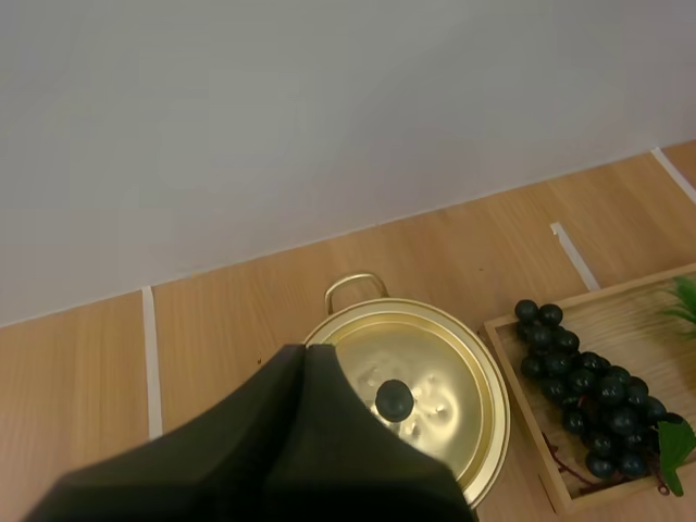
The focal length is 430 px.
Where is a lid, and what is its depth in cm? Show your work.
Pixel: (435, 375)
Edge pixels: (350, 305), (506, 451)
Span in the image = sqrt((506 - 350)**2 + (451 - 305)**2) = 214 px
True span ~ 15.8 cm
Distance = focal length * true span / span in the image = 430 * 15.8 / 214 = 31.7 cm
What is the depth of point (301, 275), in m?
0.458
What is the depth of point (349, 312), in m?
0.351
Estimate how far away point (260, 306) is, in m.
0.444
